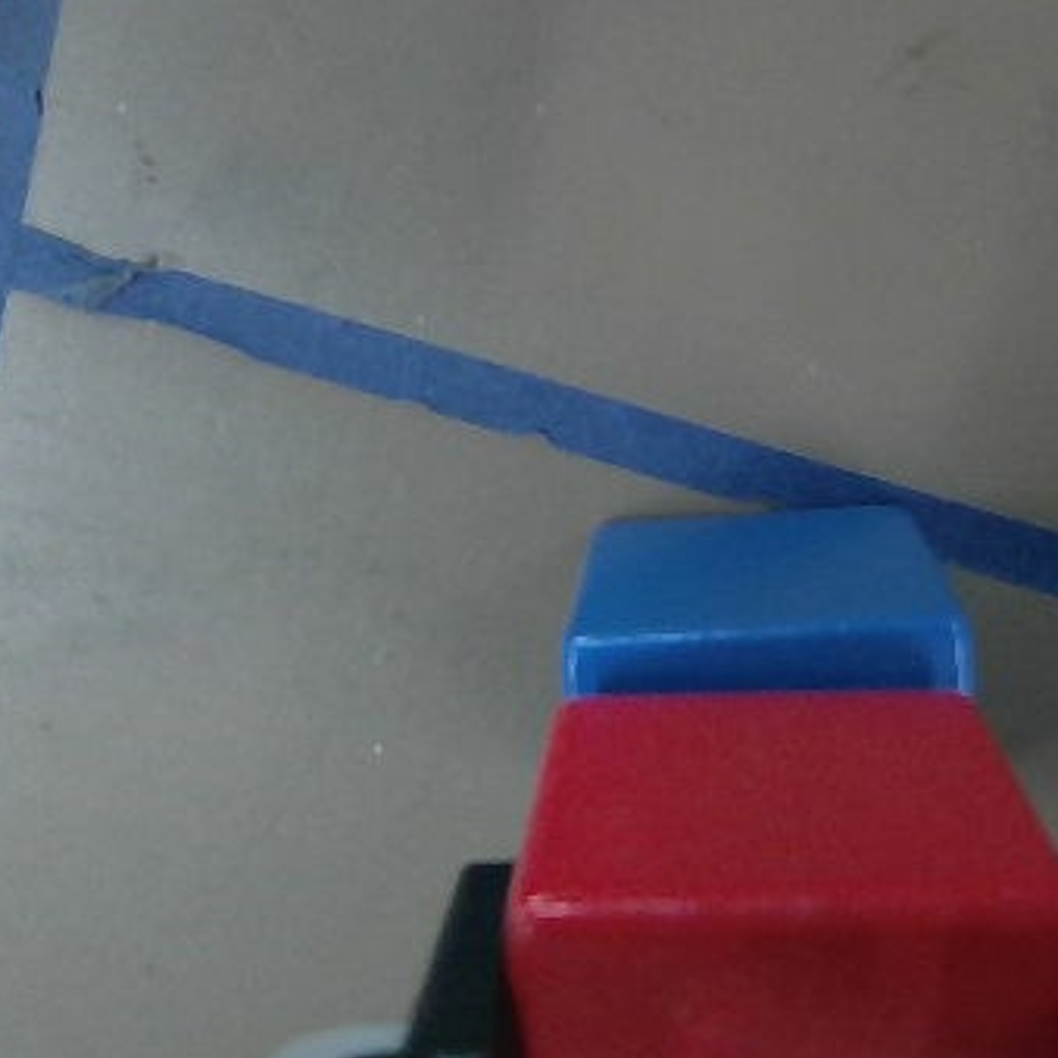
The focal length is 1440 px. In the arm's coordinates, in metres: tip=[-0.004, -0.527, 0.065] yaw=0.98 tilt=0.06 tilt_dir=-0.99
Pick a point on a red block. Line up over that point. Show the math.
Red block: pixel (803, 937)
Spot straight below the gripper: (778, 947)
Offset right in the image ≈ 0.001 m
Offset up in the image ≈ 0.017 m
Image right, in the arm's axes = (cos(yaw), sin(yaw)) = (cos(0.98), sin(0.98)) = (0.557, 0.830)
Image up, in the arm's axes = (-sin(yaw), cos(yaw)) = (-0.830, 0.557)
Move = offset right * image right + offset up * image up = 0.001 * (0.557, 0.830) + 0.017 * (-0.830, 0.557) = (-0.014, 0.010) m
New position = tip + move = (-0.004, -0.527) + (-0.014, 0.010) = (-0.018, -0.517) m
Distance to move = sqrt((-0.014)^2 + 0.010^2) = 0.017 m
Lined up before the move (within 0.02 m)? 0.017 < 0.02, so yes
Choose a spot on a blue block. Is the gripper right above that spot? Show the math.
Blue block: pixel (809, 600)
Spot straight below the gripper: (778, 947)
Offset right in the image ≈ 0.005 m
Offset up in the image ≈ 0.031 m
Image right, in the arm's axes = (cos(yaw), sin(yaw)) = (cos(0.98), sin(0.98)) = (0.557, 0.830)
Image up, in the arm's axes = (-sin(yaw), cos(yaw)) = (-0.830, 0.557)
Move = offset right * image right + offset up * image up = 0.005 * (0.557, 0.830) + 0.031 * (-0.830, 0.557) = (-0.023, 0.021) m
New position = tip + move = (-0.004, -0.527) + (-0.023, 0.021) = (-0.027, -0.506) m
Distance to move = sqrt((-0.023)^2 + 0.021^2) = 0.031 m
Lined up (within 0.02 m)? 0.031 >= 0.02, so no
